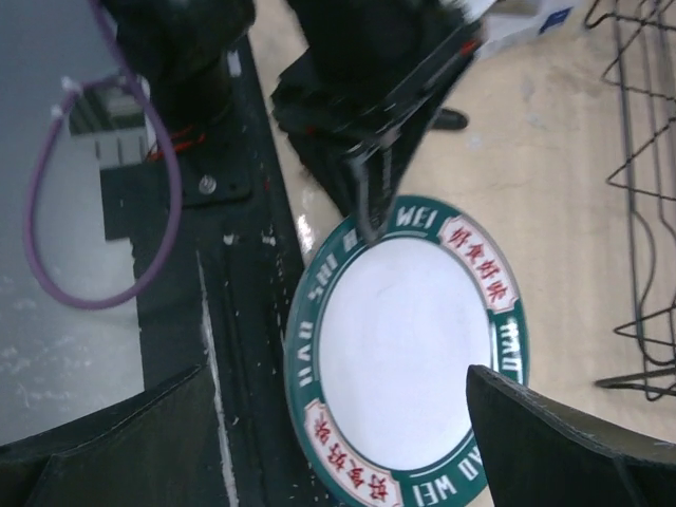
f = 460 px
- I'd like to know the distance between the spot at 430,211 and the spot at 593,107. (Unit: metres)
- I get 0.273 metres.
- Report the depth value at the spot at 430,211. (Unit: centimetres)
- The spot at 430,211 sits about 30.7 centimetres away.
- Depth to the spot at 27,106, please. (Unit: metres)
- 0.391 metres.
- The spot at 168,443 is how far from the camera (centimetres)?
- 10.5 centimetres, roughly.
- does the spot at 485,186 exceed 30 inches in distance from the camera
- no
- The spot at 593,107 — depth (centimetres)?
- It's 45.6 centimetres away.
